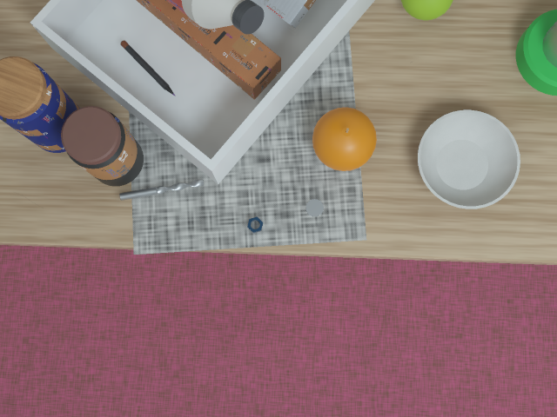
Query: Which of the jar seen at column 102, row 146 or the pen seen at column 146, row 67 is the shorter distance from the camera?
Result: the jar
Query: From the camera's viewpoint, is the point at column 488, row 310 closer in than the bowl seen at column 468, row 159?
Result: no
Query: Let me know the depth of the point at column 145, row 37.
Result: 84.9cm
Query: Figure out whether the point at column 446, row 265 or the coin seen at column 314, row 208 is nearer the camera.
Result: the coin seen at column 314, row 208
Query: How far is the jar seen at column 102, row 146 from the coin seen at column 314, row 208?
Result: 24.9cm
Query: what is distance of the point at column 510, row 146 to the camera
Result: 80.2cm
Query: What's the depth of the point at column 132, row 403 in this frame?
Result: 153.4cm
Query: Between the point at column 331, row 189 and the point at column 381, row 405, which is at greater depth?
Result: the point at column 381, row 405
